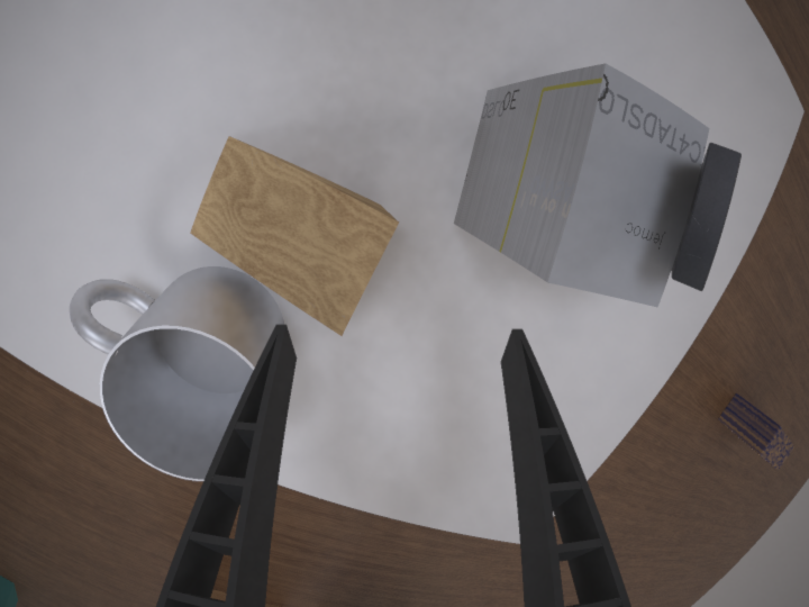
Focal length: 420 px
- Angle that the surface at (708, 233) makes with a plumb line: 41 deg
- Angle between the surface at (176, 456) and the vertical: 0 deg
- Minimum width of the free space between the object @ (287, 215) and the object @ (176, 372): 0.8 cm
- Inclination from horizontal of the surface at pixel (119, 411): 90 deg
